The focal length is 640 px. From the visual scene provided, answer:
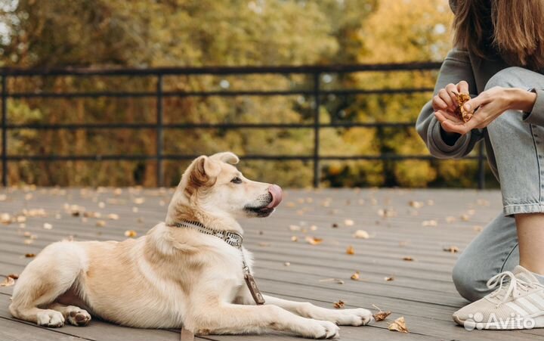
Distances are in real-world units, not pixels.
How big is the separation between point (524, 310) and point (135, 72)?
6.93 metres

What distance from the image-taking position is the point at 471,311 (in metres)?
2.22

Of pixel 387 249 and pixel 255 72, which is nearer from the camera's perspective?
pixel 387 249

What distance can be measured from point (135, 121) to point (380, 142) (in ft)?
30.5

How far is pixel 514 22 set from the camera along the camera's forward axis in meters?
2.44

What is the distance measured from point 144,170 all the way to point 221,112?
2.61 m

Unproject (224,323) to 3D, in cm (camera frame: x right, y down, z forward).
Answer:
(-15, 50, 210)

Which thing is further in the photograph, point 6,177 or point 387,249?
point 6,177

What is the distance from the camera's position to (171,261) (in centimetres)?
228

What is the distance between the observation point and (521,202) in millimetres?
2277

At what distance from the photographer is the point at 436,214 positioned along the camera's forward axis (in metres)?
5.73

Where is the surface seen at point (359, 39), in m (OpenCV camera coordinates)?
(3.28, -4.92, 24.16)

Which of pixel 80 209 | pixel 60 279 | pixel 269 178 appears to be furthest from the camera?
pixel 269 178

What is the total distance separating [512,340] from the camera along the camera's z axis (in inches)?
81.0

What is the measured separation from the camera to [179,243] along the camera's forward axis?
7.48 feet

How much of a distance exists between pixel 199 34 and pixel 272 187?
46.7 ft

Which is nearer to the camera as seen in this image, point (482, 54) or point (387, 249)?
point (482, 54)

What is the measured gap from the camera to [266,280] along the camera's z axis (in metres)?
3.03

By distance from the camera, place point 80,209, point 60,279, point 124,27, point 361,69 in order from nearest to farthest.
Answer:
point 60,279 < point 80,209 < point 361,69 < point 124,27

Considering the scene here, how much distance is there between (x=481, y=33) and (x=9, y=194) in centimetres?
628

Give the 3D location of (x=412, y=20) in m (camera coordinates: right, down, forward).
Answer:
(4.62, -4.95, 21.16)

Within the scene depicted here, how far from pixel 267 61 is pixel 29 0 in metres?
7.28

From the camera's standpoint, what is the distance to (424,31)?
21188 millimetres
